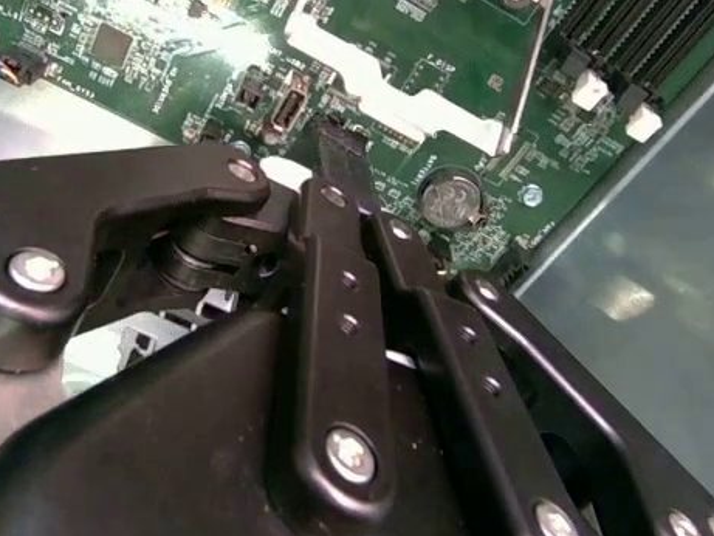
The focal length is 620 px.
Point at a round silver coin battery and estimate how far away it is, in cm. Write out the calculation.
Pixel: (451, 199)
Endpoints: (418, 199), (482, 199)
Size in pixels = 482 − 418 = 64 px
Actual size ≈ 2.1 cm
Distance from the camera = focal length × actual size ÷ size in pixels = 620 × 2.1 ÷ 64 = 20.3 cm
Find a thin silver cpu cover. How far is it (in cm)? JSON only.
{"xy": [395, 106], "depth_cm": 14.0}
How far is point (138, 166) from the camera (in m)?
0.102
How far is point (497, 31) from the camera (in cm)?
18.3
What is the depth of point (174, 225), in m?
0.108
